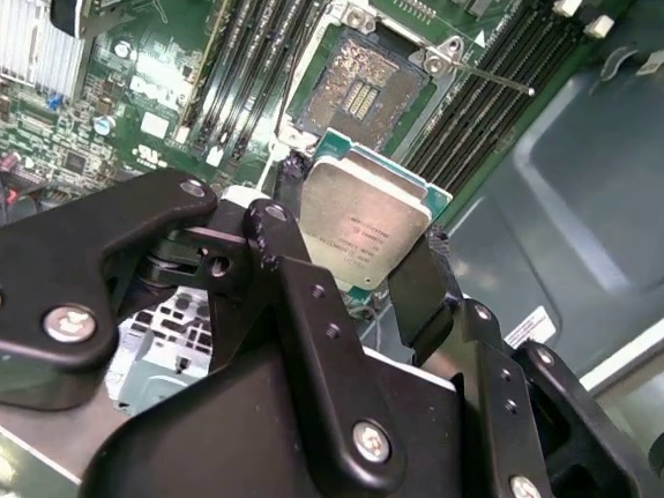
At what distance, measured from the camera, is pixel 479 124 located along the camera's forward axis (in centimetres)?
25.4

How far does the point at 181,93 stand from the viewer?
0.804 ft

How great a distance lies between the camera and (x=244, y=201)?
0.123 metres

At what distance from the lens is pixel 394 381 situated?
0.088 metres

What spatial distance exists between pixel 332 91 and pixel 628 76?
141mm

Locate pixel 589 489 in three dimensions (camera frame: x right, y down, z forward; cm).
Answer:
(5.2, 4.9, 9.3)

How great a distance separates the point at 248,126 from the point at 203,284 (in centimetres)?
16.8

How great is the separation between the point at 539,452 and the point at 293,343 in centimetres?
4.7

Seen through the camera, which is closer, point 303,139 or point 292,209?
point 292,209

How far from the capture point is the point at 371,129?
0.836 feet

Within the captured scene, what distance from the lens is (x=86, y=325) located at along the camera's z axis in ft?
0.202

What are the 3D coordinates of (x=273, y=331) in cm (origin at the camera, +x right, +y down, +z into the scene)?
(-1.2, 1.6, 9.0)

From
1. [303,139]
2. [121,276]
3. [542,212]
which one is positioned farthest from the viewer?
[303,139]

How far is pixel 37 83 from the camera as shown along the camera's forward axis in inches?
9.30

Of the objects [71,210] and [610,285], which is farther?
[610,285]

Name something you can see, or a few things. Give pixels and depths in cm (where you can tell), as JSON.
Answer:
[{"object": "cpu", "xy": [363, 215], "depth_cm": 14.5}, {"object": "lever", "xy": [491, 76]}]

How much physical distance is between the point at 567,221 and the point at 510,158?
0.226 feet

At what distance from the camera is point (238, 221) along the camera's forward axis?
0.370 ft
